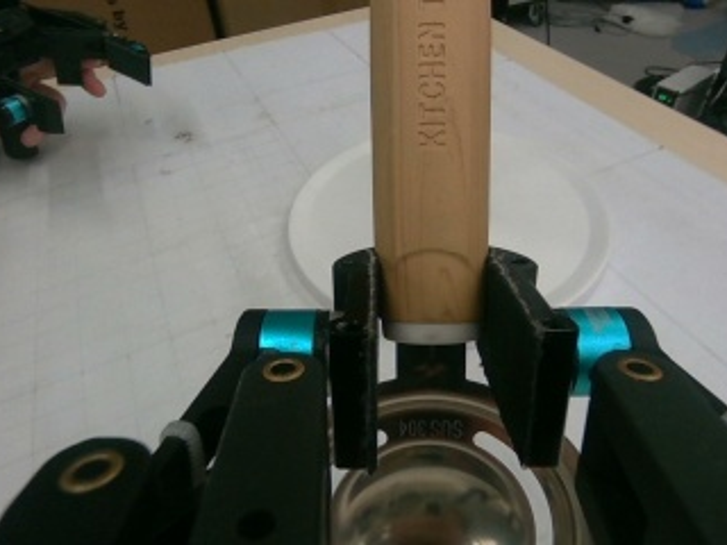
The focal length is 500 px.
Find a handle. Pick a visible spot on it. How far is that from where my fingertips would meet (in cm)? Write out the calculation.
Where the fingertips would meet: at (418, 300), depth ≈ 11.2 cm
Handle: at (428, 32), depth ≈ 9.5 cm
Forward = object depth − fingertip depth = 9.5 − 11.2 = -1.7 cm
Right of the fingertips ≈ 0.1 cm
Down from the fingertips ≈ -5.3 cm
Distance = √(forward² + right² + down²) = √((-1.7)² + 0.1² + (-5.3)²) = 5.6 cm
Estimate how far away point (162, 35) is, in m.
1.770
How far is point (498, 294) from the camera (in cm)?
9.4
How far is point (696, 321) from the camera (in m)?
0.266
